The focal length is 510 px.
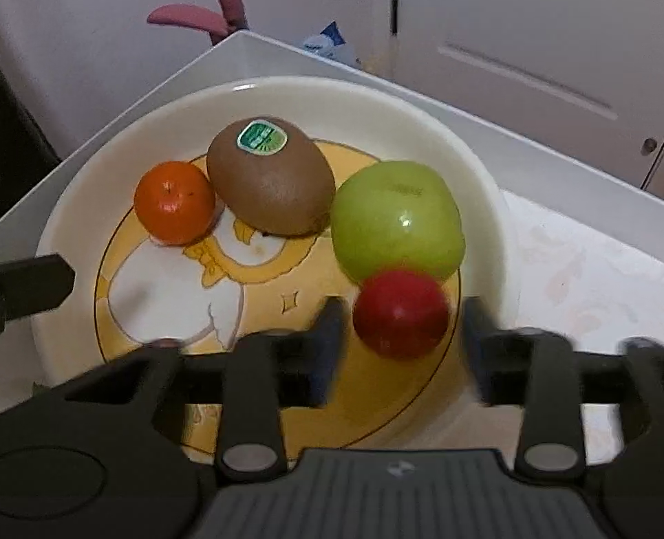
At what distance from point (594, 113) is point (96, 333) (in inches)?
47.08

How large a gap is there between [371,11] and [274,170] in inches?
47.32

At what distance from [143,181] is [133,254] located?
0.04m

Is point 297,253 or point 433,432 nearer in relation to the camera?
point 433,432

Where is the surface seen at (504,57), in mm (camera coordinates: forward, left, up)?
(1115, -412, 509)

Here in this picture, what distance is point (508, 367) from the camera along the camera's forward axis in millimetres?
97

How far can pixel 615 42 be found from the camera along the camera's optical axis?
0.90 m

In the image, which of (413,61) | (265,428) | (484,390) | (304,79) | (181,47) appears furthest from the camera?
(413,61)

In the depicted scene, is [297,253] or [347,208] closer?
[347,208]

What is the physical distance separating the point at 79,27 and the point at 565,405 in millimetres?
765

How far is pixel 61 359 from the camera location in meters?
0.18

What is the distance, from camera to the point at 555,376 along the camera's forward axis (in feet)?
0.26

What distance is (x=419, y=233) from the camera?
0.582 feet

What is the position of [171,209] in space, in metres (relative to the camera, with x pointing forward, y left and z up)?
(0.211, 0.069, 0.024)

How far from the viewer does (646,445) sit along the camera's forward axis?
5.5cm

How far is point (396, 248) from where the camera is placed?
179 millimetres

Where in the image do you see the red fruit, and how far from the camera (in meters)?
[402,313], 0.131 meters

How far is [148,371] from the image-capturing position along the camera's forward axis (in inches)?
3.44
